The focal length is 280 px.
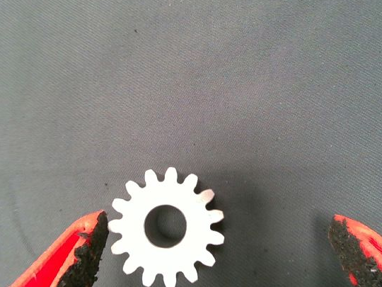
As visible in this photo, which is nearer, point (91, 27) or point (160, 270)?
point (160, 270)

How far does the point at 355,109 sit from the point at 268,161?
47 mm

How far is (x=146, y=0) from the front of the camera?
145 mm

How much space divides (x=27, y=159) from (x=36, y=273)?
0.086 m

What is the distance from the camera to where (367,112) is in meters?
0.125

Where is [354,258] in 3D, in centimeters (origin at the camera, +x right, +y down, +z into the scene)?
(4.9, 3.5, 8.1)

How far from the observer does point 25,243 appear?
0.127 meters

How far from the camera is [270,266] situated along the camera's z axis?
11.6 centimetres

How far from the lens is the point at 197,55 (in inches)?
5.40

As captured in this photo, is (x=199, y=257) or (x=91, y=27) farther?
(x=91, y=27)

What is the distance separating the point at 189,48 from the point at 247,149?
58mm

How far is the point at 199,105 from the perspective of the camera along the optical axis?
13.2cm

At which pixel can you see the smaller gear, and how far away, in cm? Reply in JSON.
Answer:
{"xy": [166, 226], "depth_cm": 12.3}

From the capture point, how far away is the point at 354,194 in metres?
0.119

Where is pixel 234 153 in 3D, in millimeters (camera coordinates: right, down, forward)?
(20, 5, 127)

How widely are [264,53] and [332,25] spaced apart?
36 mm

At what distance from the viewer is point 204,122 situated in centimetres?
13.1

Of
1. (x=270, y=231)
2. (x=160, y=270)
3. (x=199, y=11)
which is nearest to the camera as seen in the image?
(x=160, y=270)
